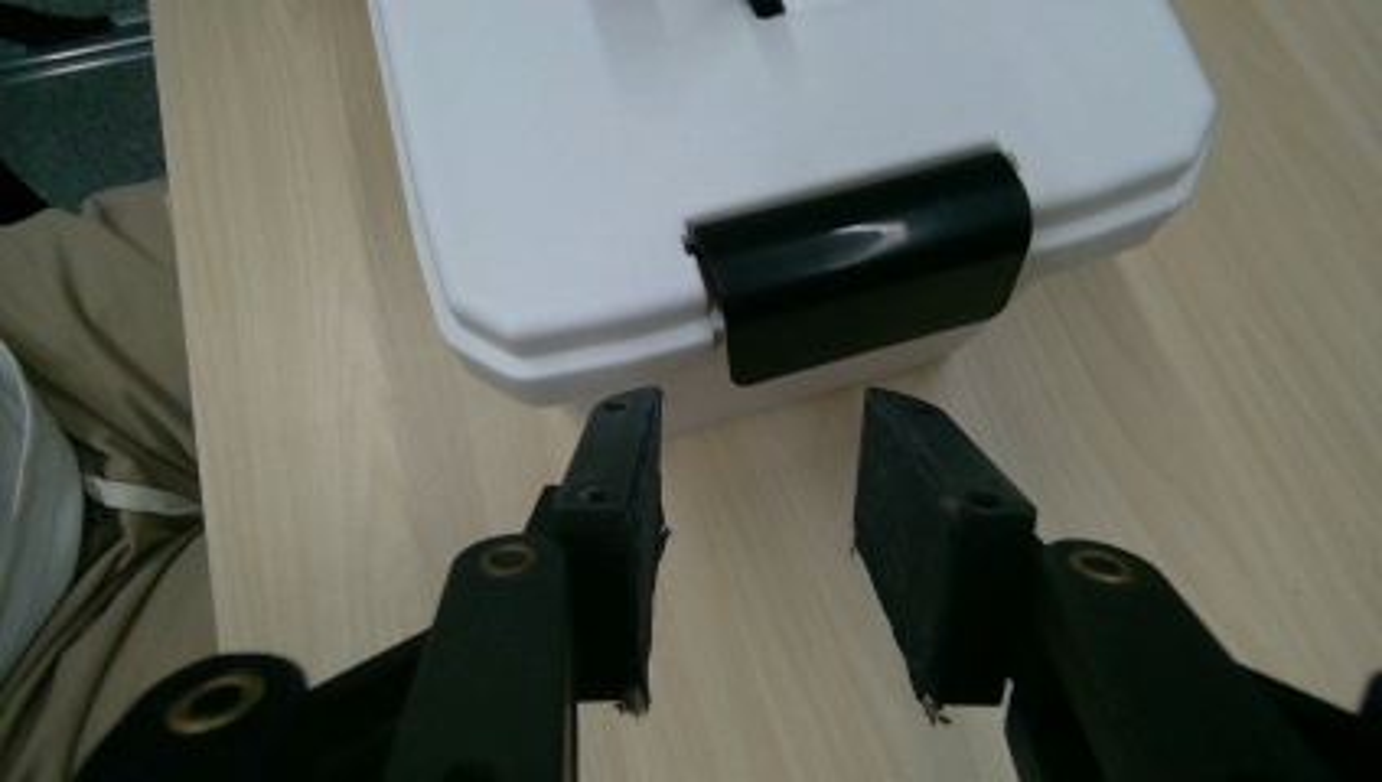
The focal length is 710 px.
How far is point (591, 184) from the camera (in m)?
0.147
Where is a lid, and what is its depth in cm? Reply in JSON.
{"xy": [607, 122], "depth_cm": 15.1}
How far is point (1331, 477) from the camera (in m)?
0.274
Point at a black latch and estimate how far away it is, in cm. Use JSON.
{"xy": [875, 265], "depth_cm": 14.3}
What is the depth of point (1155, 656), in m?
0.057
